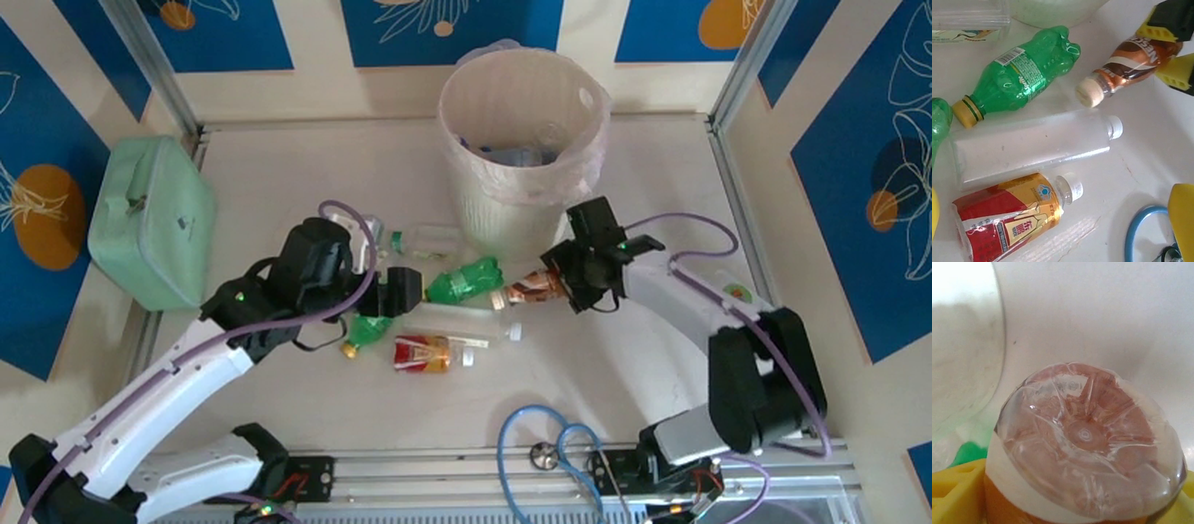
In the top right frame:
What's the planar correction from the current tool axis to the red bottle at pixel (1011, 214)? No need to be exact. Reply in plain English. To center the red bottle at pixel (1011, 214) on the tool axis, the gripper moves 4 cm left and 12 cm down.
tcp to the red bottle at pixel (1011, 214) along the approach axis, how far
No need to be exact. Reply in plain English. Only counting the approach direction, the red bottle at pixel (1011, 214) is forward of the fingertip plane by 10 cm.
